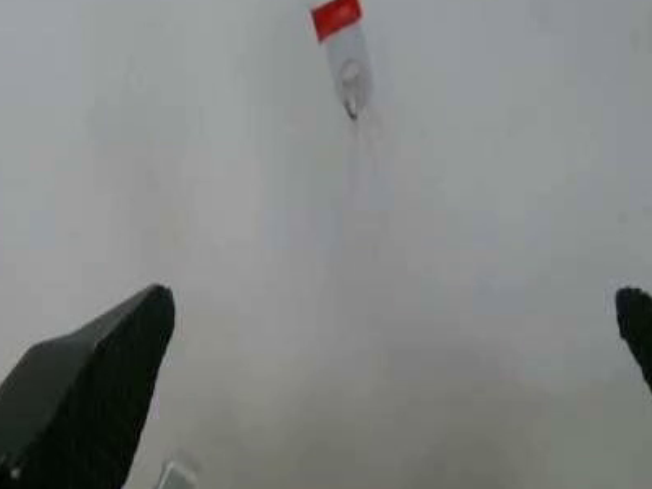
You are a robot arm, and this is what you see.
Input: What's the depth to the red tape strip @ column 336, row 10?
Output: Approximately 54 cm
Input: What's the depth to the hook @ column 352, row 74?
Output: Approximately 54 cm
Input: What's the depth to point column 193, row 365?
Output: Approximately 70 cm
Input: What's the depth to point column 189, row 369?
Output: Approximately 70 cm
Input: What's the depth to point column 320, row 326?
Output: Approximately 61 cm
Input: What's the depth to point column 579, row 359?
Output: Approximately 51 cm
